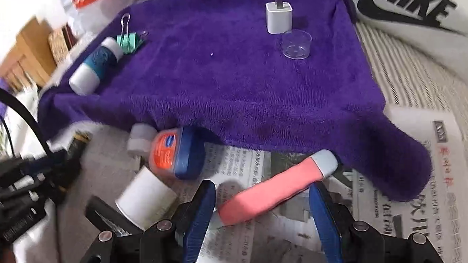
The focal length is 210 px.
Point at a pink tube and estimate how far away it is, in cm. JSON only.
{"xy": [272, 189], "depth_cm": 11.7}
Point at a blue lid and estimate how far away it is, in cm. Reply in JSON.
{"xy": [192, 153], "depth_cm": 12.3}
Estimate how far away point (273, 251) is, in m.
0.11
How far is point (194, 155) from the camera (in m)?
0.12
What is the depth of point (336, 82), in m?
0.16
